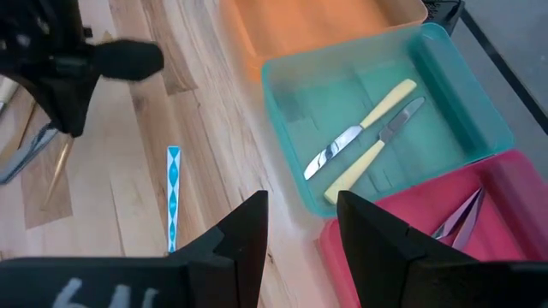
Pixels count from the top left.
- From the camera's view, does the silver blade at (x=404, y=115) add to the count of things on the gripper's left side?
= no
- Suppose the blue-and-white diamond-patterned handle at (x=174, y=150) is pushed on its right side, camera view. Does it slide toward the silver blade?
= no
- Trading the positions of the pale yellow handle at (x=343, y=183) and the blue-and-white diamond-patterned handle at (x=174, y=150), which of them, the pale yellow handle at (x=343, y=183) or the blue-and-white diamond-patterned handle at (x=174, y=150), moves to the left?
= the pale yellow handle
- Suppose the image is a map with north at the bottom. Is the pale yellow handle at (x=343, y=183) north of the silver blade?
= yes
